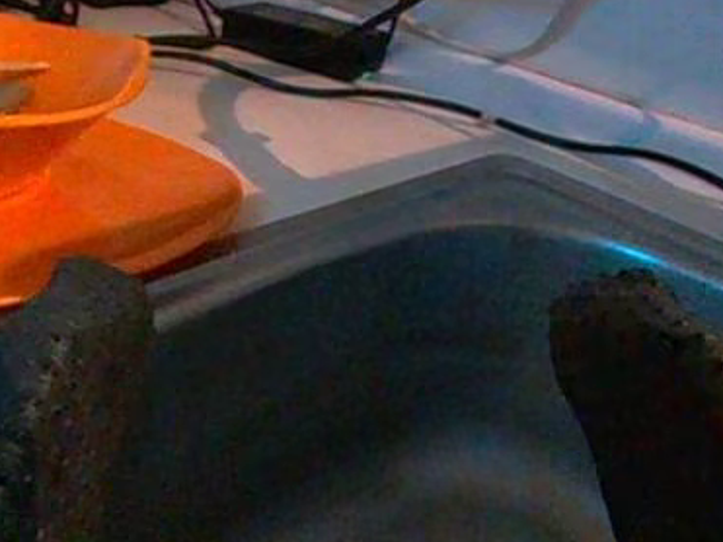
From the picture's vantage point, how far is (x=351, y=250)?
1.207 feet

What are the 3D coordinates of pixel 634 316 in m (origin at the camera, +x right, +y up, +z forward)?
(0.029, -0.005, 0.088)

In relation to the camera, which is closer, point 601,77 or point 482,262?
point 482,262

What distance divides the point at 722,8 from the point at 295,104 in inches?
10.24

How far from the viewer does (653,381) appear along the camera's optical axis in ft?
0.278

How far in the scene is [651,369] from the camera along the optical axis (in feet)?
0.279

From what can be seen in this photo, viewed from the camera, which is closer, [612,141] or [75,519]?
[75,519]

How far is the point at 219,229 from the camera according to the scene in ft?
1.066

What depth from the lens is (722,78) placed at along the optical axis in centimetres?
45.0

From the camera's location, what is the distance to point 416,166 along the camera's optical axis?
1.512 feet

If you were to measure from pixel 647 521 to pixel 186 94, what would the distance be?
0.474 m

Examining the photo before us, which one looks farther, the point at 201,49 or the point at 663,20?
the point at 201,49

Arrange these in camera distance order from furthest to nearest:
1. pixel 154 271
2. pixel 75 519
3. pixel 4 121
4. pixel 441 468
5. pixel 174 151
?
pixel 441 468
pixel 174 151
pixel 154 271
pixel 4 121
pixel 75 519

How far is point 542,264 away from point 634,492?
33.8cm

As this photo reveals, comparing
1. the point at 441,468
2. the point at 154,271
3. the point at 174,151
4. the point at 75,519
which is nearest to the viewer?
the point at 75,519

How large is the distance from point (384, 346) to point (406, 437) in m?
0.065

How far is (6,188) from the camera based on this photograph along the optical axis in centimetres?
32.6

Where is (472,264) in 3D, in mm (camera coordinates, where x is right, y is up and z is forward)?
(57, 4, 415)

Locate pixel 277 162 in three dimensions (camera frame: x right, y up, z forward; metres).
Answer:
(-0.048, 0.061, 0.440)

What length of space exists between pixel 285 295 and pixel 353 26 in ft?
1.058

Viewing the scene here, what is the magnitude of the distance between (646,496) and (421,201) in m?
0.337

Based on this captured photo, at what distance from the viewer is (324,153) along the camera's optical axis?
1.509 ft

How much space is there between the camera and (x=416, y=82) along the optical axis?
57.7 centimetres
